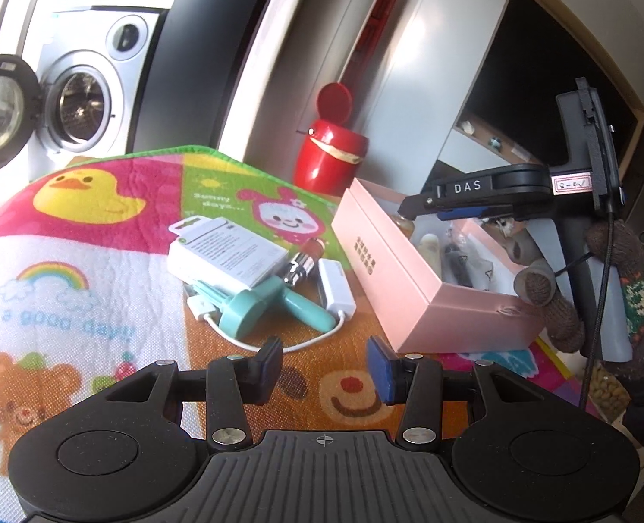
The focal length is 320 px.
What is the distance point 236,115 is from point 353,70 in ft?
2.915

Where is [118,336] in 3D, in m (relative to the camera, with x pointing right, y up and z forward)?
(-0.117, -0.043, 0.155)

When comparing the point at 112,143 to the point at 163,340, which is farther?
the point at 112,143

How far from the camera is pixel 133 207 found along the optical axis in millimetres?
266

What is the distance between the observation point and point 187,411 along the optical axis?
13.6 cm

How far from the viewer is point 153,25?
79.8 centimetres

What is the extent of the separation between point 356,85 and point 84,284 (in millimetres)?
1769

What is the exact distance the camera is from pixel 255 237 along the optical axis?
0.843 ft

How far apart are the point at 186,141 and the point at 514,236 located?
116.9cm

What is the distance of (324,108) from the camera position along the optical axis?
125.8cm

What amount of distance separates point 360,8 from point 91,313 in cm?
150.0

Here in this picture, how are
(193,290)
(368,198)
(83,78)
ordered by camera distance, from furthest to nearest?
(83,78)
(368,198)
(193,290)

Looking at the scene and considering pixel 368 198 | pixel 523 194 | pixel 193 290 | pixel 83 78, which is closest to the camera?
pixel 523 194

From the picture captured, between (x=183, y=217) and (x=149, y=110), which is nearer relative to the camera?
(x=183, y=217)

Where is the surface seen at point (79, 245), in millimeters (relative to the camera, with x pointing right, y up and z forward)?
(-184, 13, 193)

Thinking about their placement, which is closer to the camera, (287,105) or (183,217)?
(183,217)

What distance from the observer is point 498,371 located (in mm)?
86

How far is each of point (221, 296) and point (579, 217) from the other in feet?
0.797

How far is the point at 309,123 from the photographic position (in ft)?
4.336

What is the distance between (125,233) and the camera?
0.761 feet

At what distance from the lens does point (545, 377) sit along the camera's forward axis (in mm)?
279

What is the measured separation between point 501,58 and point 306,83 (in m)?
1.150

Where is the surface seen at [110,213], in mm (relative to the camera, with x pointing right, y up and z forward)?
(-191, 43, 243)
